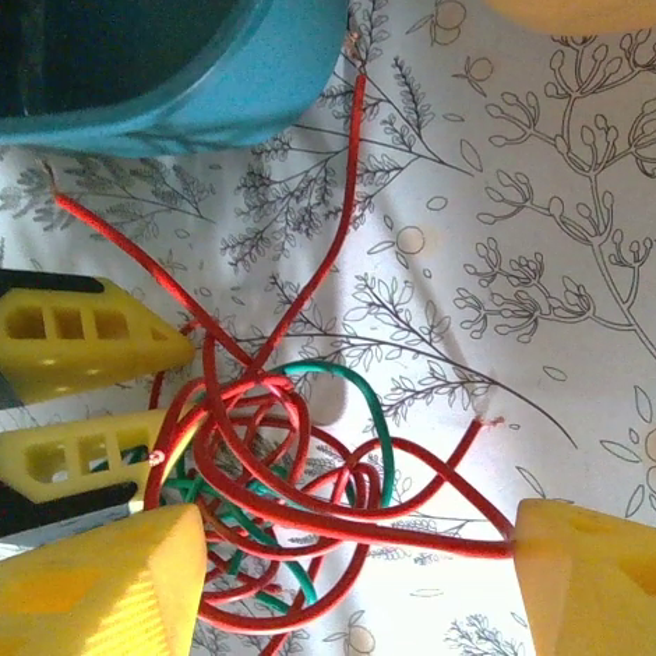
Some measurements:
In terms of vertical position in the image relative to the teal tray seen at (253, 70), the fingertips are further down.
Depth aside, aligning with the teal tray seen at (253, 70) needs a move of 2.5 centimetres to the left and 7.1 centimetres up.
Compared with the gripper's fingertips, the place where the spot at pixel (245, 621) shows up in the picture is lower.
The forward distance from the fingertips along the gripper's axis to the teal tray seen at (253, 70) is 7.7 centimetres.
